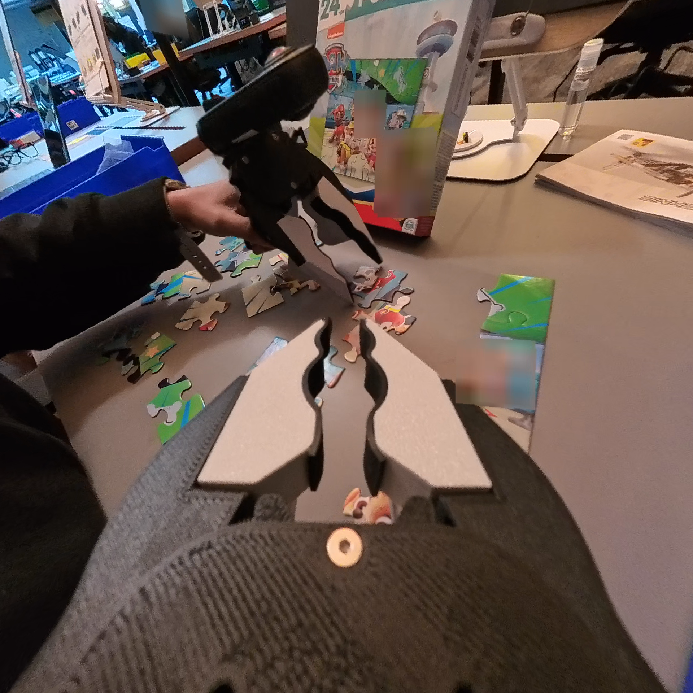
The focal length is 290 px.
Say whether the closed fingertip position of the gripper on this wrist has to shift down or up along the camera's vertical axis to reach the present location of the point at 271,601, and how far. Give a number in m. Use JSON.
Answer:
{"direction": "down", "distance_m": 0.053}

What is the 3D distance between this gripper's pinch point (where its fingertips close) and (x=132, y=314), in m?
0.373

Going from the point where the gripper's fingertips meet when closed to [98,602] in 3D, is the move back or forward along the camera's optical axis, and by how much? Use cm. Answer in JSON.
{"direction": "back", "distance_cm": 10.6}

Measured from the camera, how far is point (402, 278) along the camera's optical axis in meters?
0.305

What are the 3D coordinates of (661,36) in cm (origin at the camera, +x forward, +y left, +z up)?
(121.9, -131.9, 129.8)

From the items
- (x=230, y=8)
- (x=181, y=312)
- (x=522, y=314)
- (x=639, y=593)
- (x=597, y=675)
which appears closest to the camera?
(x=597, y=675)

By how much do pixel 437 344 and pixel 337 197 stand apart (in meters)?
0.173

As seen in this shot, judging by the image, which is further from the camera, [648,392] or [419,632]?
[648,392]

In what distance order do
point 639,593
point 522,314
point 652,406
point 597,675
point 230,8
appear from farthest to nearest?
point 230,8 > point 522,314 > point 652,406 > point 639,593 > point 597,675

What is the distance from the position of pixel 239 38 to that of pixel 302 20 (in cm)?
248.4

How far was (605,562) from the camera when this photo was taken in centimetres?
14.7

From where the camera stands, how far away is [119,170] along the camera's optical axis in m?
0.479

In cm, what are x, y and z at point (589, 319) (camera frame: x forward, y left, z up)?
(22.7, -19.0, 2.1)

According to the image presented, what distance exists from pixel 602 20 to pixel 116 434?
54.1cm

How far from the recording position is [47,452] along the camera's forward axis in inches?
9.13

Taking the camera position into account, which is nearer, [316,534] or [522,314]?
[316,534]

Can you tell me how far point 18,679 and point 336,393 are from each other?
0.738 ft

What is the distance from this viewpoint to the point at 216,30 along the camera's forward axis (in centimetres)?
215.3

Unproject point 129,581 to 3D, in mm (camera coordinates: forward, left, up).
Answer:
(49, 37, -40)

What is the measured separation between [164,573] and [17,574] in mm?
215

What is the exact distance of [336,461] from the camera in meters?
0.211

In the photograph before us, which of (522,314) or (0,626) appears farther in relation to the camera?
(522,314)

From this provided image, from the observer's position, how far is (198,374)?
0.971 feet

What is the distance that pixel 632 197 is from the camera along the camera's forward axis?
0.928ft

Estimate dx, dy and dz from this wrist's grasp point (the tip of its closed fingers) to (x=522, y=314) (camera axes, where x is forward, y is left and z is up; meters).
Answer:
(0.091, -0.147, 0.012)

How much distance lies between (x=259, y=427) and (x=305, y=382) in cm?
2.1

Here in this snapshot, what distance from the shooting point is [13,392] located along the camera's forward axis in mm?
258
